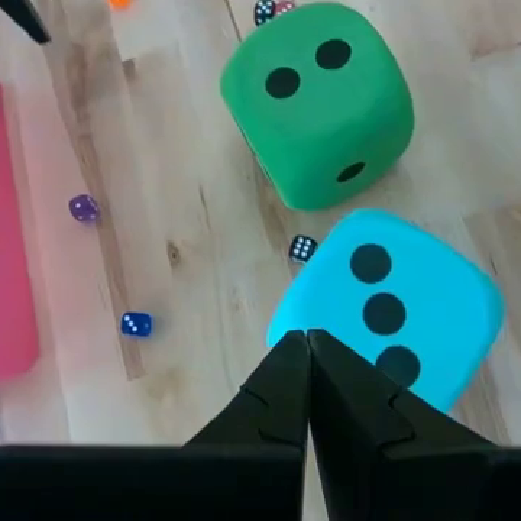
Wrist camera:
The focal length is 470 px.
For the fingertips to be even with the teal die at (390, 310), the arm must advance 7.3cm.
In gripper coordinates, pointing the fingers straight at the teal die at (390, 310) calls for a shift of 4.0cm right and 2.6cm down.
